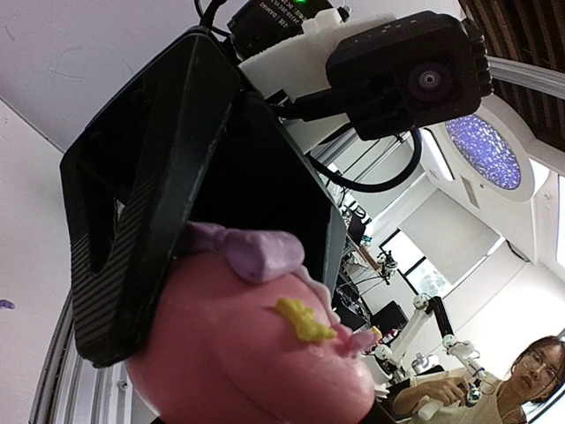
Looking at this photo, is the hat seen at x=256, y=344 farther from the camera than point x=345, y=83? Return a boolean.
False
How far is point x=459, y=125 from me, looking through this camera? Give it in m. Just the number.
2.555
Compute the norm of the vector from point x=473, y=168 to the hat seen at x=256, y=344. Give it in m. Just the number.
3.647
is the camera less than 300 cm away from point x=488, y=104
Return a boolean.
True
